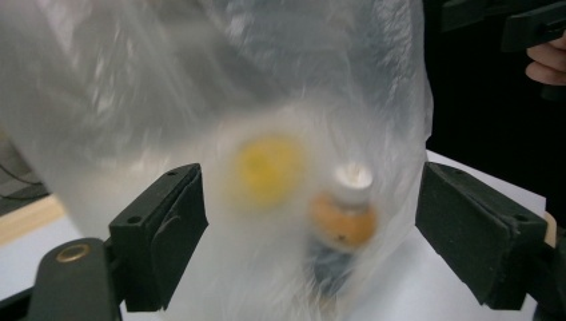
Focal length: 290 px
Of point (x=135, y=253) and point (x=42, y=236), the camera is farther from point (x=42, y=236).
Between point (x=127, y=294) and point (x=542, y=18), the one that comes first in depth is point (x=127, y=294).
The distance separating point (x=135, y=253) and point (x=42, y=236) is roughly 0.386 m.
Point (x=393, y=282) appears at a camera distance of 0.341 m.
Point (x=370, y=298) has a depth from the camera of 0.323 m.
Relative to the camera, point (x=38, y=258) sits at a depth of 0.321 m.
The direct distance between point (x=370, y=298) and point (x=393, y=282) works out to 0.038 m.
